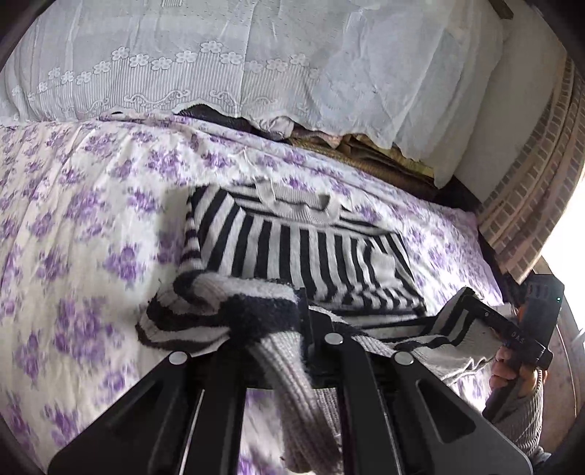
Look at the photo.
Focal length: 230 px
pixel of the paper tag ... not found
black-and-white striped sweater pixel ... <311, 252>
